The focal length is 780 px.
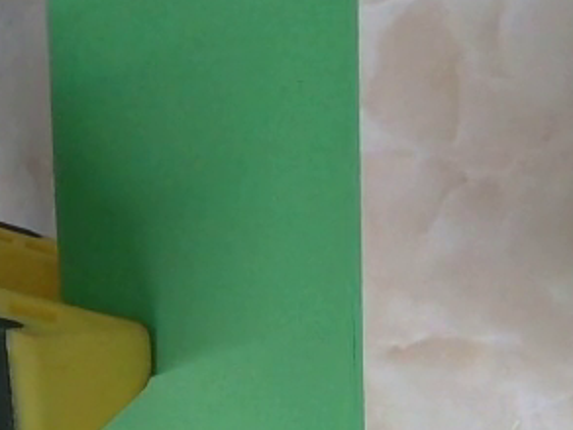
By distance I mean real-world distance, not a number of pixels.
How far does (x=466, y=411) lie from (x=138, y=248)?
94 mm

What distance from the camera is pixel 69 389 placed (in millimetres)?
169

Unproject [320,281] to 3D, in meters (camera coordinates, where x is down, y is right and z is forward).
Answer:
(0.014, 0.008, 0.163)

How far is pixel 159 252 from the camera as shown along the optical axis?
0.19 metres

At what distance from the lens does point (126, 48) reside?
0.638 feet

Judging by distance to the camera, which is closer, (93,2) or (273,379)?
(273,379)

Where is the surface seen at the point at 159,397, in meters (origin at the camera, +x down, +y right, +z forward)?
(0.045, -0.031, 0.198)

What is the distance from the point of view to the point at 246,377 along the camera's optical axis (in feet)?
0.59

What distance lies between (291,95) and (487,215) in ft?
0.17

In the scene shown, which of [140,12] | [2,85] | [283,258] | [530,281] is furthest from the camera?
[2,85]

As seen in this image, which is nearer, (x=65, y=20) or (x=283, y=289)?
(x=283, y=289)

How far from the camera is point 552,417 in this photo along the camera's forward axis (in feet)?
0.41

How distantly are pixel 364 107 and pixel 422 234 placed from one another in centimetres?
2.8

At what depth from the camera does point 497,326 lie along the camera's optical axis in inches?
5.20

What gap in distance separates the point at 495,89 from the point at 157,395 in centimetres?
11.8

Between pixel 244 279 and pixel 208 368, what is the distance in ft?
0.08

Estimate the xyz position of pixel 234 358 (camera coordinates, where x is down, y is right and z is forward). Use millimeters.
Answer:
(33, -11, 182)

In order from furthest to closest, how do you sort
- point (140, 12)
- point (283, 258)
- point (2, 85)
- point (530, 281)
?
point (2, 85)
point (140, 12)
point (283, 258)
point (530, 281)

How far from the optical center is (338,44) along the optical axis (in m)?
0.15

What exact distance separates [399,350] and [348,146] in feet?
0.14

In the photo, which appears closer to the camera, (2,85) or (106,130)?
(106,130)

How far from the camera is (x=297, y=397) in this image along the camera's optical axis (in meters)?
0.17

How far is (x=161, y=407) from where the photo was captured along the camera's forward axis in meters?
0.20
